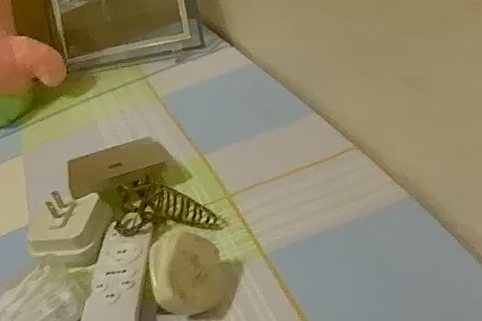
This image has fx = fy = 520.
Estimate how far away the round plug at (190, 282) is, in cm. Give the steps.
True span ~ 5.5 cm
Edges: (167, 233), (203, 311)
Span in pixels = sqrt((203 - 167)**2 + (311 - 233)**2) = 86 px
Distance = focal length * true span / span in pixels = 520 * 5.5 / 86 = 33.3 cm
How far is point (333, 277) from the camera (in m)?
0.328
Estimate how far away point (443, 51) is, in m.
0.257
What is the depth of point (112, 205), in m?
0.440
